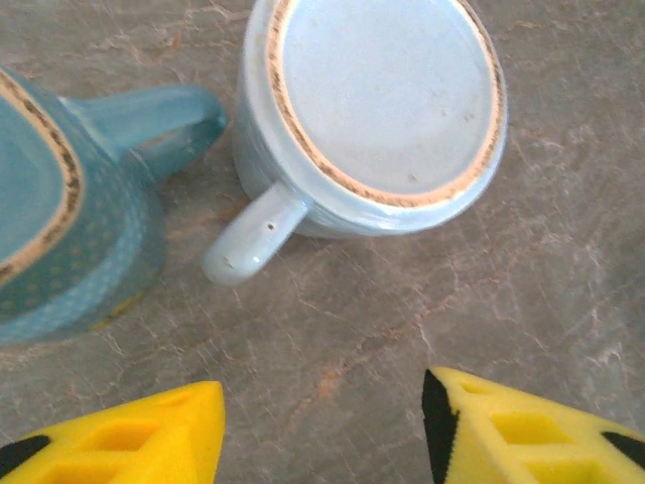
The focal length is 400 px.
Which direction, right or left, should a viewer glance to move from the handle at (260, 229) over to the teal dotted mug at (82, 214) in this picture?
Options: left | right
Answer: left
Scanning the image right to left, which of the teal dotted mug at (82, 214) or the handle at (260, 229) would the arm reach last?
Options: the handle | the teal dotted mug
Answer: the teal dotted mug
